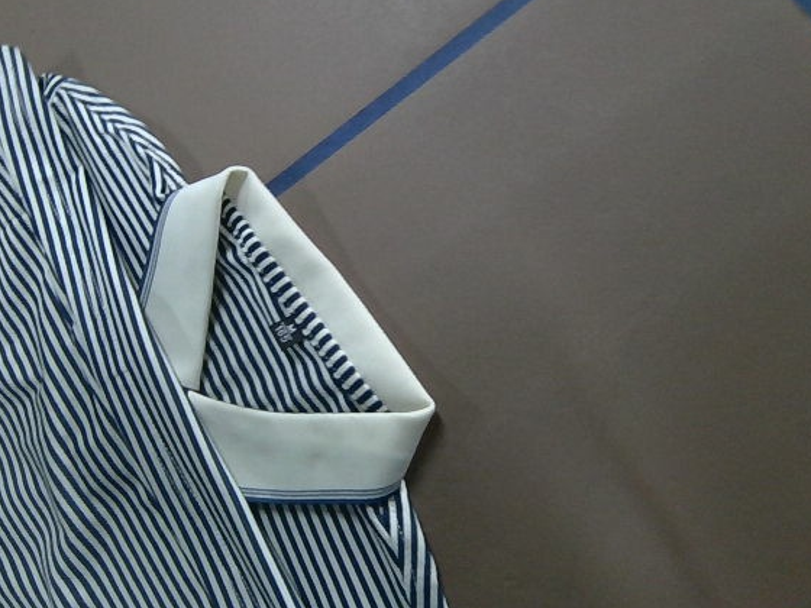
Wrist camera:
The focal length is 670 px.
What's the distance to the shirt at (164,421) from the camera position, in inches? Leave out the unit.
12.6
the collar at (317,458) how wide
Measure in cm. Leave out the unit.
9.3
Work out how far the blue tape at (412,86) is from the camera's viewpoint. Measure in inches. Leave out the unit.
13.2
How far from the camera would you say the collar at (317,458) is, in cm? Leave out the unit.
30.7
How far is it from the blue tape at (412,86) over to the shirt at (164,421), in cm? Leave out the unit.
20.4
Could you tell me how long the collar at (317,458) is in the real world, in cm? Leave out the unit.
17.6
